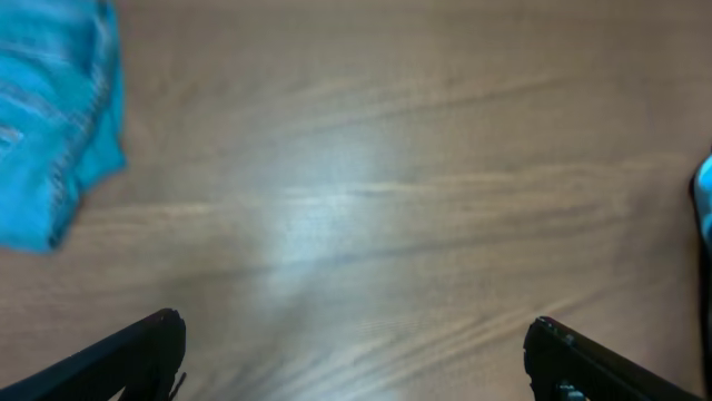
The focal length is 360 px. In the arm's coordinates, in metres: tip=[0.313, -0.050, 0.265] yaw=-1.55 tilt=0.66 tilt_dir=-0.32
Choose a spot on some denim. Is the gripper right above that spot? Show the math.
Denim: at (60, 62)
Where the gripper would land: (284, 278)
Error right in the picture ≈ -0.187 m
Error up in the picture ≈ 0.168 m
Picture right, in the arm's axes = (cos(yaw), sin(yaw)) = (cos(-1.55), sin(-1.55)) = (0.021, -1.000)
Picture up, in the arm's axes = (-sin(yaw), cos(yaw)) = (1.000, 0.021)
Move = error right · picture right + error up · picture up = -0.187 · (0.021, -1.000) + 0.168 · (1.000, 0.021) = (0.164, 0.191) m
Target = tip + move = (0.313, -0.050) + (0.164, 0.191) = (0.477, 0.141) m
Distance to move = √(0.164² + 0.191²) = 0.252 m
Lined up (within 0.02 m)? 0.252 ≥ 0.02, so no
